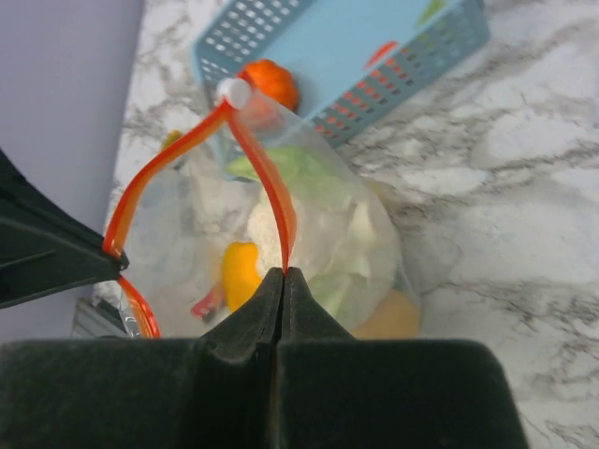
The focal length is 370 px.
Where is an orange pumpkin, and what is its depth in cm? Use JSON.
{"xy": [271, 79], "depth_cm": 41.5}
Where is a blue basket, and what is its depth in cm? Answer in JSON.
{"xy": [325, 41], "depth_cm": 43.6}
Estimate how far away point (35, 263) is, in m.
0.210
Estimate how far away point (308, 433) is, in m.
0.029
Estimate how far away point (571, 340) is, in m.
0.269
